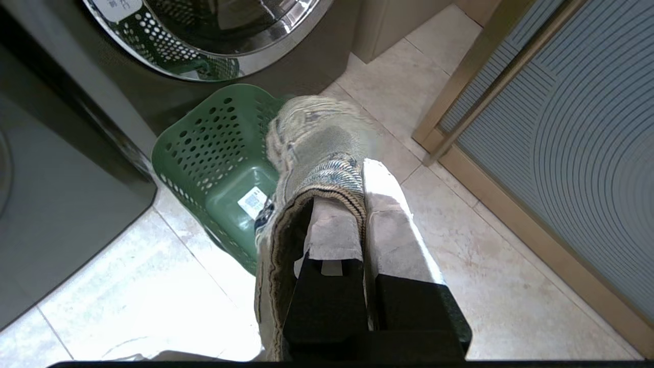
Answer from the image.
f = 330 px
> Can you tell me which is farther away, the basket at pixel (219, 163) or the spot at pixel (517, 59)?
Farther: the basket at pixel (219, 163)
